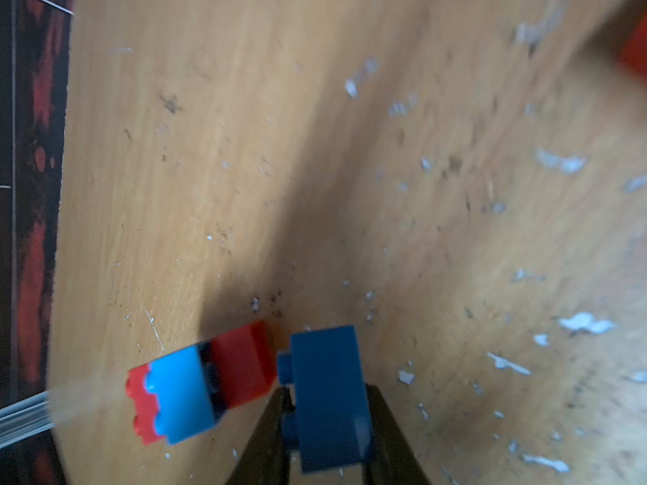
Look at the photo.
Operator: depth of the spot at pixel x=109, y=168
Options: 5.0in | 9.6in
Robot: 9.6in
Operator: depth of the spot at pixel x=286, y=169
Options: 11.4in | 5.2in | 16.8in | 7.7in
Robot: 5.2in
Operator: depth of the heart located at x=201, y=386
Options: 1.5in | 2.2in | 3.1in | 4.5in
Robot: 4.5in
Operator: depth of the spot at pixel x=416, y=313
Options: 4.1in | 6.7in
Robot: 4.1in
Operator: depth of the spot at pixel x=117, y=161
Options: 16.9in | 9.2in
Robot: 9.2in
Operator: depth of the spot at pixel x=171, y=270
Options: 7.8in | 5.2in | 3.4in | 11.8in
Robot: 7.8in
